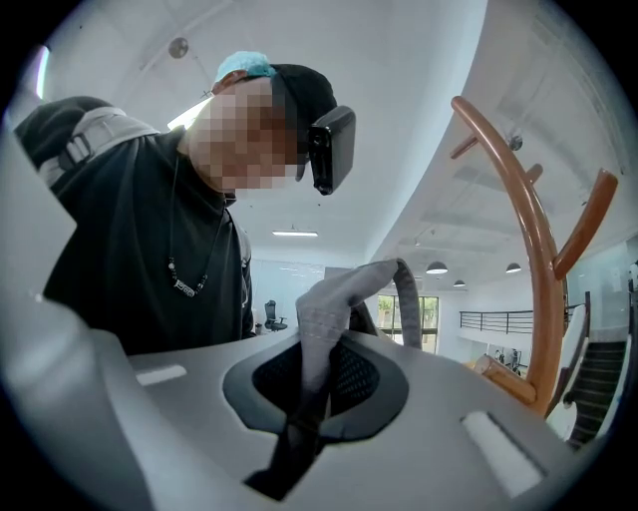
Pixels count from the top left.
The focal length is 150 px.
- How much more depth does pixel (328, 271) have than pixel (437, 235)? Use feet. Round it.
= 4
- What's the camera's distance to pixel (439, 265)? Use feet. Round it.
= 10
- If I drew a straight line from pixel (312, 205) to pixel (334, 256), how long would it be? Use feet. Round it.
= 6
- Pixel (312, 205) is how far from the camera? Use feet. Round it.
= 13
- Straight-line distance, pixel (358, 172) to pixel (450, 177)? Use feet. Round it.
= 8
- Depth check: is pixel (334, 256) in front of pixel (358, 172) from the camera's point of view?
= No.
